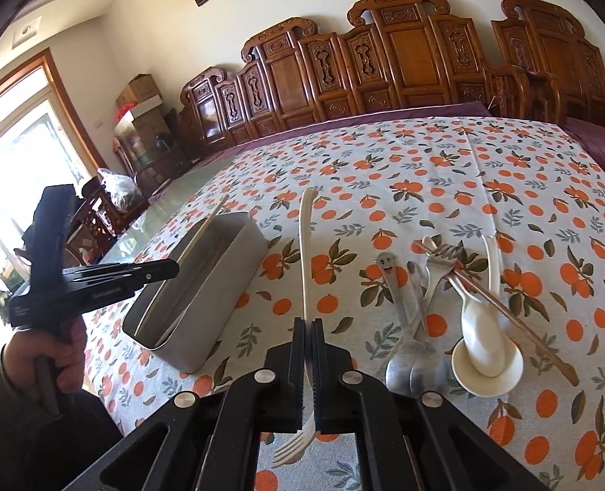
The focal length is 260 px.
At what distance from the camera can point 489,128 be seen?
404 mm

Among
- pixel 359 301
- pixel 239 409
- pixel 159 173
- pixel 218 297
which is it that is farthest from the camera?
pixel 159 173

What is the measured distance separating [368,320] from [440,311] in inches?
2.49

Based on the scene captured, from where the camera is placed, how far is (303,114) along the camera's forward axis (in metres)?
1.33

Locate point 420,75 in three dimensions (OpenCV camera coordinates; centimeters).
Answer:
(54.9, -82.1, 92.0)

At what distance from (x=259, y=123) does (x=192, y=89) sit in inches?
28.08

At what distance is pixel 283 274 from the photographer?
0.958 feet

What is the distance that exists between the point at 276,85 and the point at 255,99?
0.18m

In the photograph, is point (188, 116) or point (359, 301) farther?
point (188, 116)

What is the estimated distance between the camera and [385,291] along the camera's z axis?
22.3 cm

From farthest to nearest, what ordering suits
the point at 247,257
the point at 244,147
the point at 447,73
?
the point at 244,147, the point at 447,73, the point at 247,257

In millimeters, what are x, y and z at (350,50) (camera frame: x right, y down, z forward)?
(236, -1008, 1006)

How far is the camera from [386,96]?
106.2cm

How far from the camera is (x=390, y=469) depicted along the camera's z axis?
3.7cm

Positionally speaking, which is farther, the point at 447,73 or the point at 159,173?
the point at 159,173

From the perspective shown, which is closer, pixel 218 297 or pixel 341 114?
pixel 218 297

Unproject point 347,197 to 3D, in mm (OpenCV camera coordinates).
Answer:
(66, -71, 367)

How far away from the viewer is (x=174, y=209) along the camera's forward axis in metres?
0.69

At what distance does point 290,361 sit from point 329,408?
2.6 centimetres

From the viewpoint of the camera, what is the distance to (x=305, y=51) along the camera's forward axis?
1109 millimetres

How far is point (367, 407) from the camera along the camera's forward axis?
2.37 inches

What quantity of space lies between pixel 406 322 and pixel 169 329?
27.8 cm

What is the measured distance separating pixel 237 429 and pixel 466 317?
0.556ft
